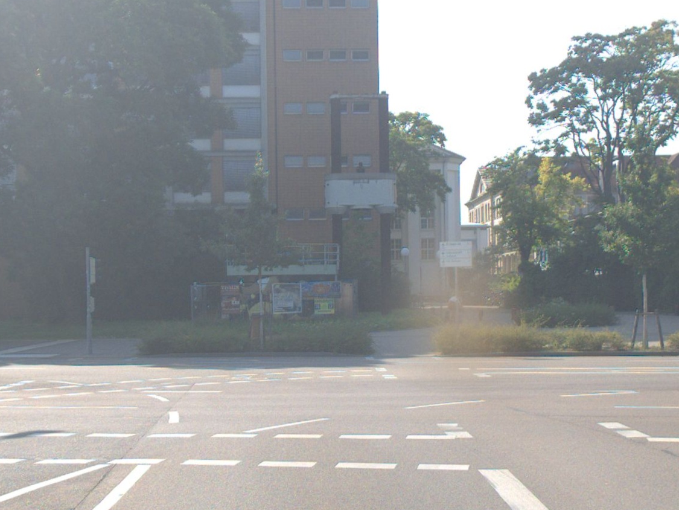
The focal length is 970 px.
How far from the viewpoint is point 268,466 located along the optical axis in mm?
8441

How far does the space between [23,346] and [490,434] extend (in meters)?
31.4

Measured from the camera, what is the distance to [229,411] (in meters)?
13.3

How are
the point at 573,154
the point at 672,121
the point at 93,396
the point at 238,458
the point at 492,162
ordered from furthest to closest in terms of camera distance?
the point at 492,162 → the point at 573,154 → the point at 672,121 → the point at 93,396 → the point at 238,458

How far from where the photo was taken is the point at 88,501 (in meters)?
7.17

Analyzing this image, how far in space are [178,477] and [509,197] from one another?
2366 inches

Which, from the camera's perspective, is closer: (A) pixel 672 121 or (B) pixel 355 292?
(B) pixel 355 292

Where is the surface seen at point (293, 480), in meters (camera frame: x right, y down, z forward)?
(-0.37, 1.73, 7.81)

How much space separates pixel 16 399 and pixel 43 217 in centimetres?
2584

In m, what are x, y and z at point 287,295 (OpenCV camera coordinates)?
(-2.18, 1.61, 41.11)

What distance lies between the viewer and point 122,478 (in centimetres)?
803

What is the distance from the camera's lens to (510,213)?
2724 inches

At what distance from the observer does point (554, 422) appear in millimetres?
11168

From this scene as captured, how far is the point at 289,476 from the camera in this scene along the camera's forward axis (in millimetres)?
7895

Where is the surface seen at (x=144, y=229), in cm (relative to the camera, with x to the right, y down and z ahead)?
(-894, -111, 4489)

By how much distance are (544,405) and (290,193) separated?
57.4 metres

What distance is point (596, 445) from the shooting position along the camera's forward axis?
9471 mm

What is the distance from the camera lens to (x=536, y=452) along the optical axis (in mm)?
8951

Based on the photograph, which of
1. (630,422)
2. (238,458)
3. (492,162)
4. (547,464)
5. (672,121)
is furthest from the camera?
(492,162)

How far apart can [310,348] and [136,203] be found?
47.9ft

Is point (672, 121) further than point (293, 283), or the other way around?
point (672, 121)

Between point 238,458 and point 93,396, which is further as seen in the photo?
point 93,396

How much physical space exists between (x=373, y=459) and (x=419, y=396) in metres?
6.14
